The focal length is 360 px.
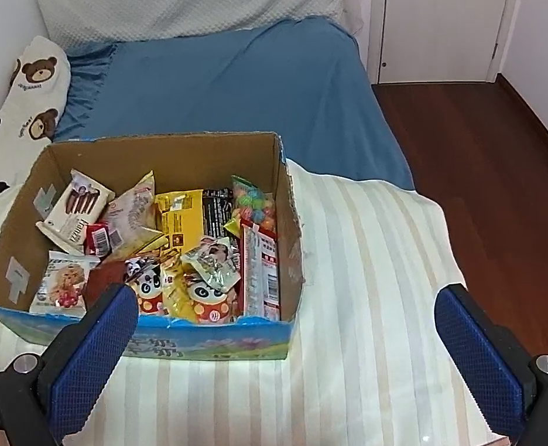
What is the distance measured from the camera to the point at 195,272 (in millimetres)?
405

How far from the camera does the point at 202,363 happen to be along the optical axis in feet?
1.311

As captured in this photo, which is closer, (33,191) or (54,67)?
(33,191)

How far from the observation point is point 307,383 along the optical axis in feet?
1.276

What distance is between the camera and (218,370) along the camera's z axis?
0.394 meters

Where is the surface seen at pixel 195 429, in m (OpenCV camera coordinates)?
(-0.090, 0.235, 0.356)

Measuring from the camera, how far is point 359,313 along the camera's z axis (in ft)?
1.455

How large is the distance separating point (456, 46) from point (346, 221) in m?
1.794

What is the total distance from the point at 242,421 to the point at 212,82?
1125 mm

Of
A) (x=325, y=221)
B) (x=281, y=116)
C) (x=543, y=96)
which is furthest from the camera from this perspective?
(x=543, y=96)

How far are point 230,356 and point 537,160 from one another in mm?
1837

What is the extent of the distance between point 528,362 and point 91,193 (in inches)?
21.44

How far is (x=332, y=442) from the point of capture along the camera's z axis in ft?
1.143

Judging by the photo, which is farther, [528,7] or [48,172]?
[528,7]

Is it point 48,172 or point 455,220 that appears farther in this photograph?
point 455,220

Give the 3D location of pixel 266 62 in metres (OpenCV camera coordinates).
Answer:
(-0.031, -0.594, 1.255)

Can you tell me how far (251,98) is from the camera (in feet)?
3.693

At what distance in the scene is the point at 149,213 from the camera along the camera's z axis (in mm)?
481

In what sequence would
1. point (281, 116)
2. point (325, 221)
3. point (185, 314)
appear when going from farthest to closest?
point (281, 116), point (325, 221), point (185, 314)

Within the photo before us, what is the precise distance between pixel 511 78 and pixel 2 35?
111.73 inches

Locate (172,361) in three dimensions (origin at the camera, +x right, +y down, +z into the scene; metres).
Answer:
(-0.121, 0.166, 0.399)

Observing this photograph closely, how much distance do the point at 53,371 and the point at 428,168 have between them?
5.357ft

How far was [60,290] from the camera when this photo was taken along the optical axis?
0.409 meters
